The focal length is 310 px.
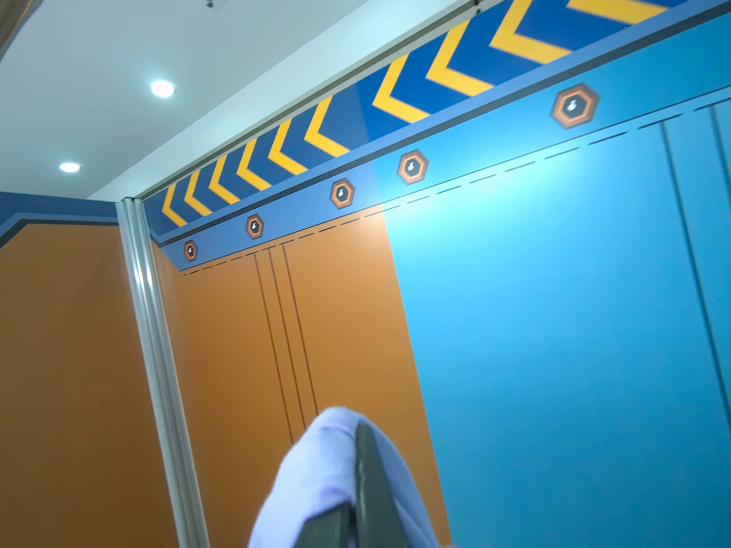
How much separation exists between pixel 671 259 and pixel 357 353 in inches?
16.17

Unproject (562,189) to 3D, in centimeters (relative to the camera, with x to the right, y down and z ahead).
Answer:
(23.7, -9.7, 38.0)

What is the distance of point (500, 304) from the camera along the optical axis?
0.421 metres

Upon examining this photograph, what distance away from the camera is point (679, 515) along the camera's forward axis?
36.6cm

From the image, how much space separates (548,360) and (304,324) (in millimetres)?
380

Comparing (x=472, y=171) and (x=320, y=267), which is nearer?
(x=472, y=171)

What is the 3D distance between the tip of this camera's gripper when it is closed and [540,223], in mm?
387

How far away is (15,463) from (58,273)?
0.318 m

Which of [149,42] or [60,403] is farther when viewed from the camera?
[149,42]

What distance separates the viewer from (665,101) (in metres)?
0.334

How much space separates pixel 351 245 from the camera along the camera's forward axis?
1.658 feet

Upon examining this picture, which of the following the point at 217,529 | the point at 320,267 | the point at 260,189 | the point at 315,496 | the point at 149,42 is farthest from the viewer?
the point at 149,42

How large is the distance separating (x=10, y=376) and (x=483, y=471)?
799mm

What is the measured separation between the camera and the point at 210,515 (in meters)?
0.725

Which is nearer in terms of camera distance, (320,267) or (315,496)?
(315,496)

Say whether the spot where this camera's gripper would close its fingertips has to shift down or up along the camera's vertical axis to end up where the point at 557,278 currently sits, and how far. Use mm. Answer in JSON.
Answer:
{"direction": "up", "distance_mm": 43}

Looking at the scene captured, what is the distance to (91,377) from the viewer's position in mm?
615

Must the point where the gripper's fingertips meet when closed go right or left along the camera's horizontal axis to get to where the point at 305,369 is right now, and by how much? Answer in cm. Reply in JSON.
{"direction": "left", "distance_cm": 10.8}

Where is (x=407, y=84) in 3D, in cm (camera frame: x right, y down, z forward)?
(6.0, -25.8, 44.2)

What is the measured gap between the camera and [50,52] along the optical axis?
47.60 inches

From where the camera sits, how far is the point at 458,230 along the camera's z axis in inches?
17.11

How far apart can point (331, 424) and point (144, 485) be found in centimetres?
84.5

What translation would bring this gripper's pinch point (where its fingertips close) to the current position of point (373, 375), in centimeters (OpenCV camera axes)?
(1.7, 10.7, 41.8)

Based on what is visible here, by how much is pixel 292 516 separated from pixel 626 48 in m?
0.495

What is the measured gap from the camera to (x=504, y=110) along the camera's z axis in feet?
1.298

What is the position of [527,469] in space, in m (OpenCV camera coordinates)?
(0.216, 0.243, 0.427)

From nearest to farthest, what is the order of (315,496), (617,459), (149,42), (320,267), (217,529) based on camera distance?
(315,496)
(617,459)
(320,267)
(217,529)
(149,42)
